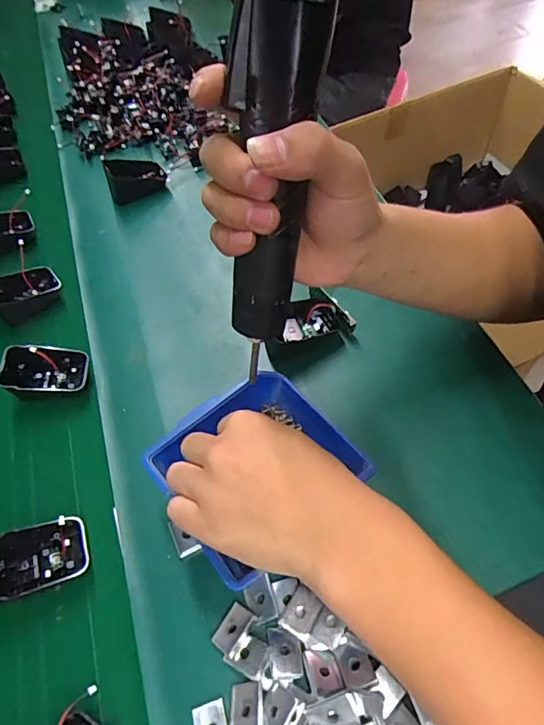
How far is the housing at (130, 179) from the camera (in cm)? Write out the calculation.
Edges: (106, 179), (167, 179)
Physical size ≈ 7.1 cm
Size in pixels = 167 - 106 = 61 px
Focal length ≈ 470 px
Depth = focal length × physical size / size in pixels = 470 × 7.1 / 61 = 54.7 cm
